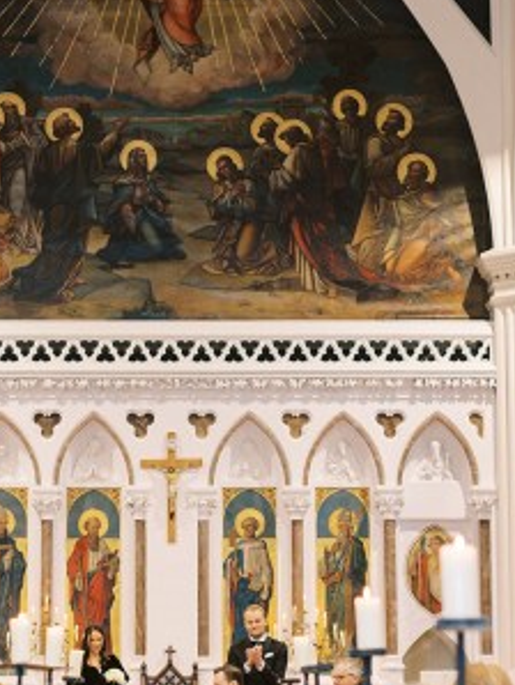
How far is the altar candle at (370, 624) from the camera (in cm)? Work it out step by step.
Endpoints: (369, 587), (371, 653)
Physical span ≈ 19.0 cm
Span in the image = √((371 − 369)² + (653 − 587)²) = 66 px
Focal length ≈ 1850 px
Depth = focal length × physical span ÷ span in the image = 1850 × 19.0 ÷ 66 = 532.6 cm
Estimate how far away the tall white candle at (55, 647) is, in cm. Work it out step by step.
Endpoints: (55, 624), (55, 669)
Physical span ≈ 21.6 cm
Span in the image = 669 − 624 = 45 px
Depth = focal length × physical span ÷ span in the image = 1850 × 21.6 ÷ 45 = 888.0 cm
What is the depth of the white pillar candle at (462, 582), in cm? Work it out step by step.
Endpoints: (458, 534), (461, 620)
Physical span ≈ 18.9 cm
Span in the image = √((461 − 458)² + (620 − 534)²) = 86 px
Depth = focal length × physical span ÷ span in the image = 1850 × 18.9 ÷ 86 = 406.6 cm
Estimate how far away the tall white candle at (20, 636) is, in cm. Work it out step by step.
Endpoints: (20, 613), (20, 665)
Physical span ≈ 19.6 cm
Span in the image = 665 − 613 = 52 px
Depth = focal length × physical span ÷ span in the image = 1850 × 19.6 ÷ 52 = 697.3 cm
